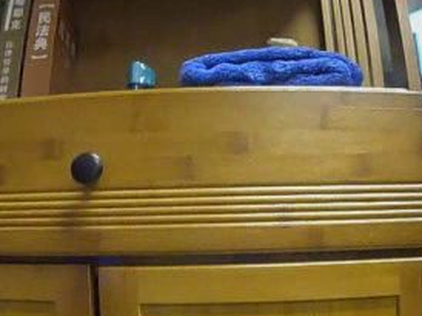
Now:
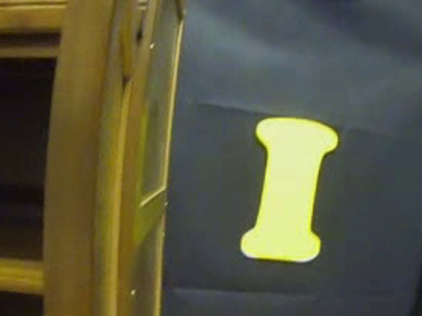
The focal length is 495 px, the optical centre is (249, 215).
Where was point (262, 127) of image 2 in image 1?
hidden
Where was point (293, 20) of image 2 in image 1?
hidden
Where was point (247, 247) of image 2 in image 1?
out of view
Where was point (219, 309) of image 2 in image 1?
out of view
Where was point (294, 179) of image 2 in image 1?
out of view
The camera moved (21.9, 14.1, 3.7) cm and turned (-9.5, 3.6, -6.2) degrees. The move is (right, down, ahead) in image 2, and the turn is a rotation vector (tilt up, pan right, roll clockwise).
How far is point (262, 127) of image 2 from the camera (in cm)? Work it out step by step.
Match in image 1: hidden, so can't triangulate
Estimated depth ≈ 96.5 cm
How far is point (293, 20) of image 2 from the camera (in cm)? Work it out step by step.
Match in image 1: hidden, so can't triangulate
Estimated depth ≈ 95.0 cm
